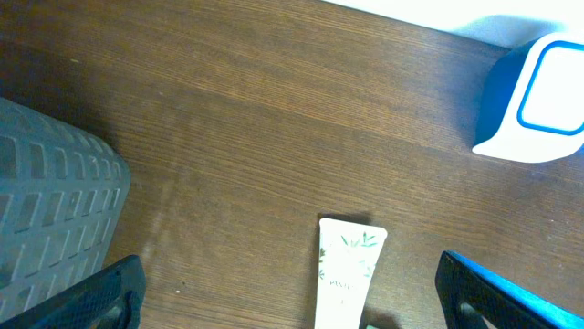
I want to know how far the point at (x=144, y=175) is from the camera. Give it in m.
0.356 m.

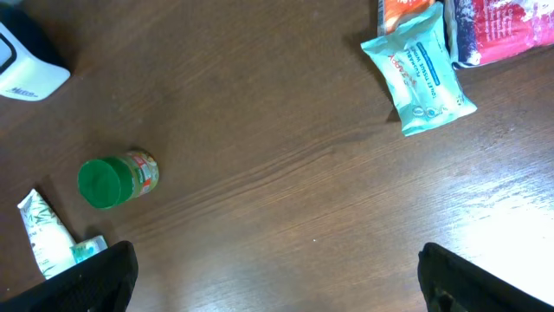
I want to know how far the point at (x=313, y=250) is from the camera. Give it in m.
0.393 m.

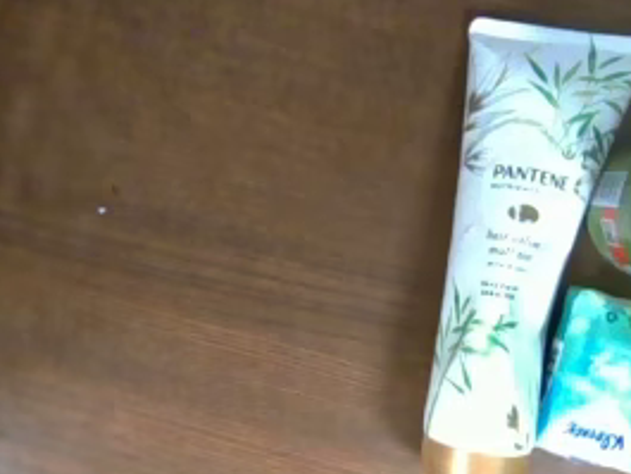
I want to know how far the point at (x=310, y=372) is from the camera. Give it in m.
0.372 m.

